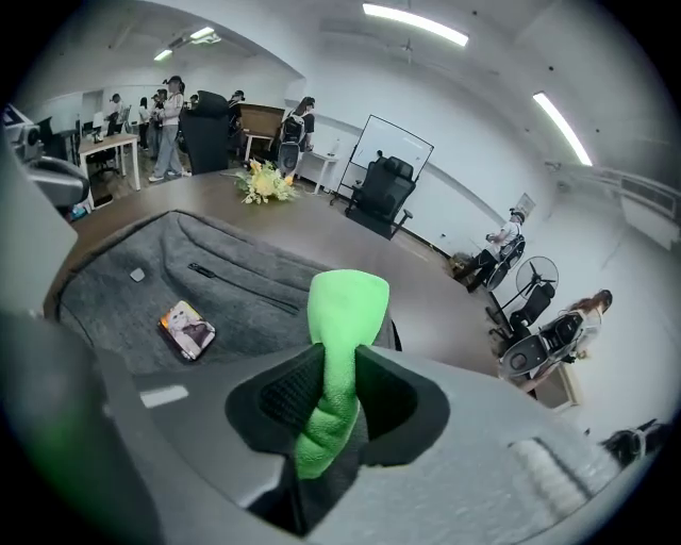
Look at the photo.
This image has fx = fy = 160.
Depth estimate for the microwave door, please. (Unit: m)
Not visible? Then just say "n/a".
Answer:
n/a
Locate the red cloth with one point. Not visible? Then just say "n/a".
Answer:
n/a
